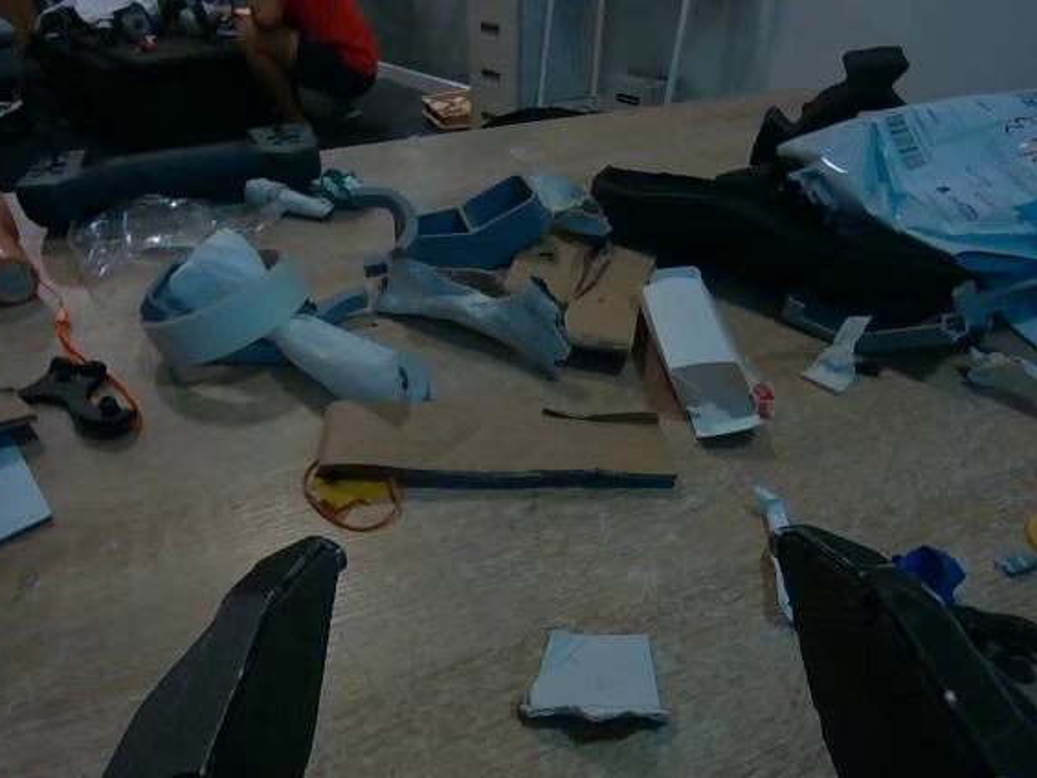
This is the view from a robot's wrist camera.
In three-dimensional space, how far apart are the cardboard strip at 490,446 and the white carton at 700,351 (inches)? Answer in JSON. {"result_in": 4.2}
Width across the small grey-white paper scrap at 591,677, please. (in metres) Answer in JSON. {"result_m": 0.037}
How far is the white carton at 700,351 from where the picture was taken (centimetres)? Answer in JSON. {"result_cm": 33.7}
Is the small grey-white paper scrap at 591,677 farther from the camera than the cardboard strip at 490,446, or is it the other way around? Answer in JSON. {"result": "cardboard strip"}
